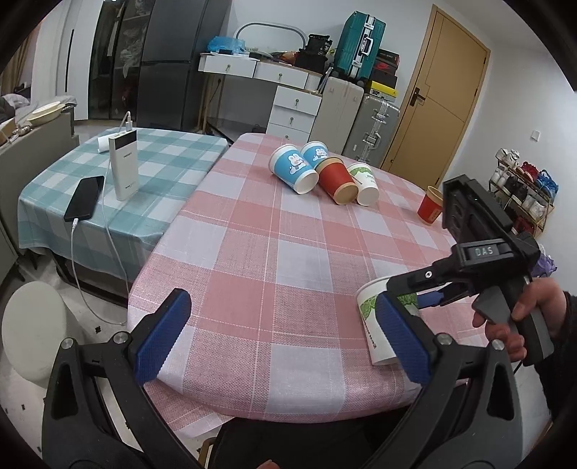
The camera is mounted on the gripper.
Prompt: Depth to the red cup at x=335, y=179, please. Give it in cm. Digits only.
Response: 42.2

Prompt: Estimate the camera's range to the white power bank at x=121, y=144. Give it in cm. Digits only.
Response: 34.0

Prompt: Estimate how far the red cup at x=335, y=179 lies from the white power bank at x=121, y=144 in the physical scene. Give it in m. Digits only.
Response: 0.445

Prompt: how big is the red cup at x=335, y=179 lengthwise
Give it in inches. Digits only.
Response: 4.0

